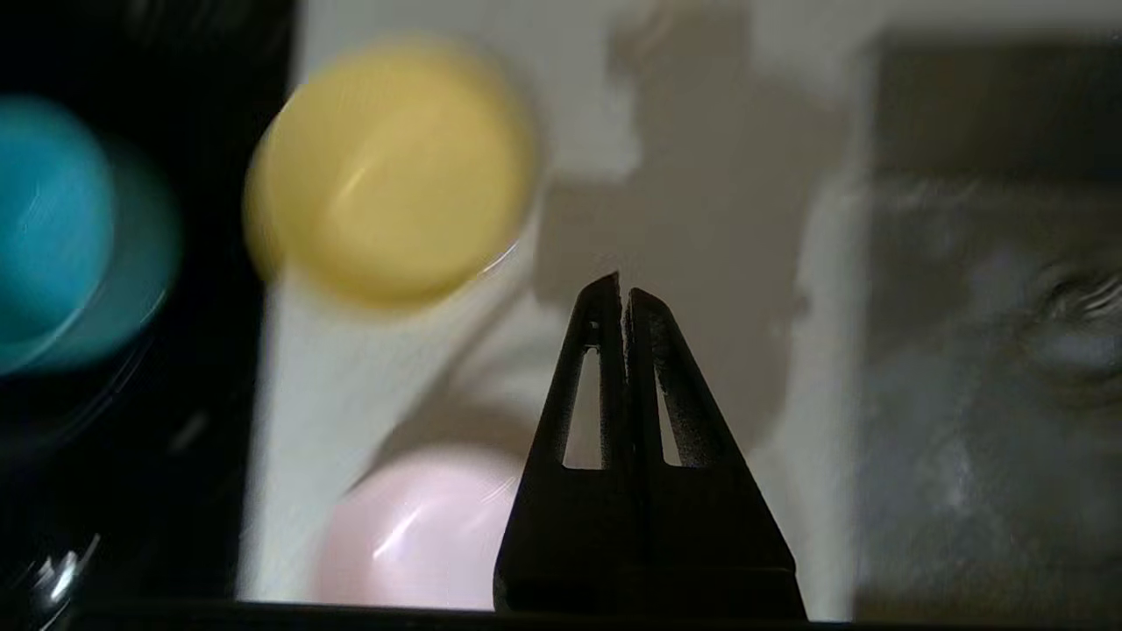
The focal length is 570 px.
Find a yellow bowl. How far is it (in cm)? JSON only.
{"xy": [395, 167], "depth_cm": 29.1}
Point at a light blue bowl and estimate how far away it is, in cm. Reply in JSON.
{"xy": [56, 180], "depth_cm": 29.6}
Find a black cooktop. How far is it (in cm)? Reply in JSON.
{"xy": [123, 432], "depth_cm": 29.6}
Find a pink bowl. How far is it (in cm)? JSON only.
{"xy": [418, 522], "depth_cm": 27.1}
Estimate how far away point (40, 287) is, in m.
0.305
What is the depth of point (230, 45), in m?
0.312
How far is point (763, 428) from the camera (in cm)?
26.8
